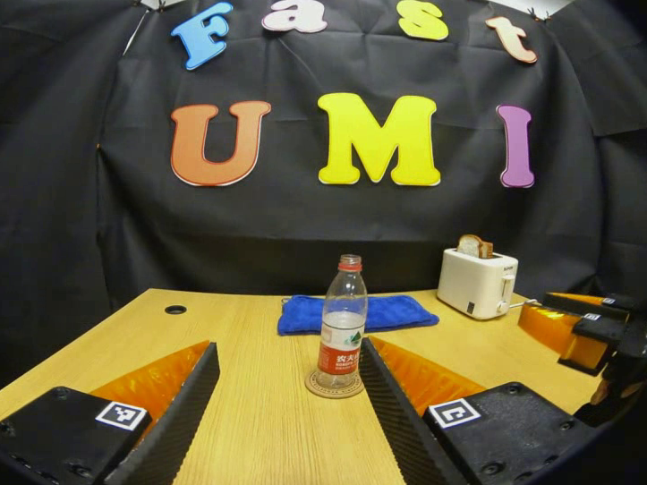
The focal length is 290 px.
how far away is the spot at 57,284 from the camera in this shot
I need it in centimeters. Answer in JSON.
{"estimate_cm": 50.2}
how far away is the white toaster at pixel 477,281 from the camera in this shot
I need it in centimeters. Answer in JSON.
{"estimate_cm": 58.2}
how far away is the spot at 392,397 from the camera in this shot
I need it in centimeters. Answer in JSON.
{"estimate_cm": 9.6}
